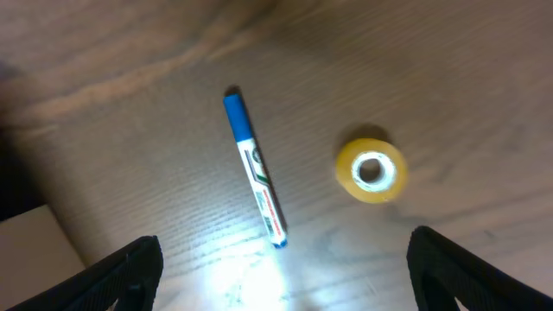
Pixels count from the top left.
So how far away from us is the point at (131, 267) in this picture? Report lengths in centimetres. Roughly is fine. Estimated at 8 centimetres.
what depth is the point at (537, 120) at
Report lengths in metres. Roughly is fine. It's roughly 0.25 metres from the lens.
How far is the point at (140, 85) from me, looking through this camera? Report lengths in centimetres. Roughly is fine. I'd say 23 centimetres.
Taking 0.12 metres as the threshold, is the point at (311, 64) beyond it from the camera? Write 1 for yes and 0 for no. 1
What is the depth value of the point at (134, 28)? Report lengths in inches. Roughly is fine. I'd say 9 inches.
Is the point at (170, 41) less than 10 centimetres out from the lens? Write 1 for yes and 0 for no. 0
